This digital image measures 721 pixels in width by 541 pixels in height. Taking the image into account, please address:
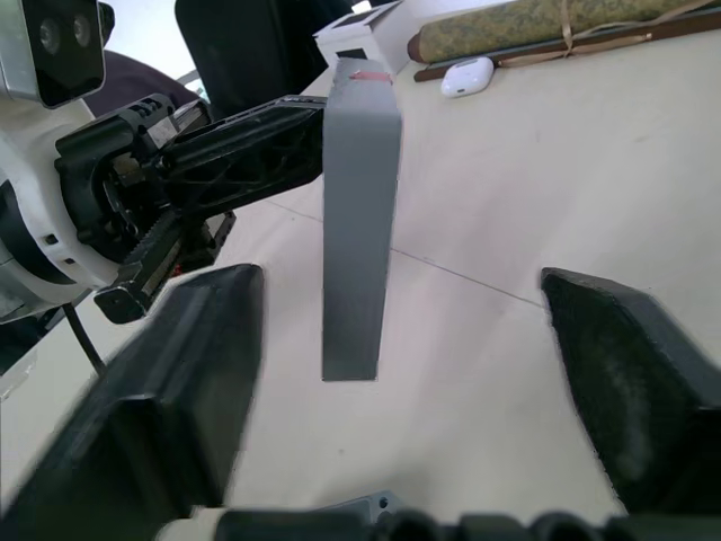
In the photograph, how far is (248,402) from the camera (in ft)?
0.282

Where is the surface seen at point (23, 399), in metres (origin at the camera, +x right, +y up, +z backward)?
(-0.379, -0.147, -0.491)

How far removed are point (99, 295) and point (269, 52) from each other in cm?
90.0

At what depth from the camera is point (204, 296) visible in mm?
75

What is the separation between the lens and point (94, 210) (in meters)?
0.141

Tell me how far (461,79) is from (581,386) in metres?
0.456

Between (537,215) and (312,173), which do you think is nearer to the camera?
(312,173)

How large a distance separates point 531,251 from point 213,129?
21.3cm

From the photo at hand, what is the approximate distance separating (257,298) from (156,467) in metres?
0.044

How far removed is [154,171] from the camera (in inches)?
5.52

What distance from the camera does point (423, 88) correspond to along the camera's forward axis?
1.820 ft

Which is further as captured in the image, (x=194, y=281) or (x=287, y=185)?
(x=287, y=185)

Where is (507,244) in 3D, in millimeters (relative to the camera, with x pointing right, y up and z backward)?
(97, 16, -300)

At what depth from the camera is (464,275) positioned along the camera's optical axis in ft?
0.994

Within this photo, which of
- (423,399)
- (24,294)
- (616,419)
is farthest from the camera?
(423,399)

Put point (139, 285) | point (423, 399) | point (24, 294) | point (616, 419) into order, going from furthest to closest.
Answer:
point (423, 399) > point (24, 294) > point (139, 285) > point (616, 419)

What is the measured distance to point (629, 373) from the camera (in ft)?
0.223

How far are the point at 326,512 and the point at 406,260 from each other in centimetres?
29.4

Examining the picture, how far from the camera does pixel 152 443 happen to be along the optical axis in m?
0.061

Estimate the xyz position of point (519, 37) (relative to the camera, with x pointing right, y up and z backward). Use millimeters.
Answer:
(161, 237, -456)

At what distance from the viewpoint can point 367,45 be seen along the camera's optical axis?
603mm

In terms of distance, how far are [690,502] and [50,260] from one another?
0.176m

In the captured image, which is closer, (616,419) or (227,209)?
(616,419)
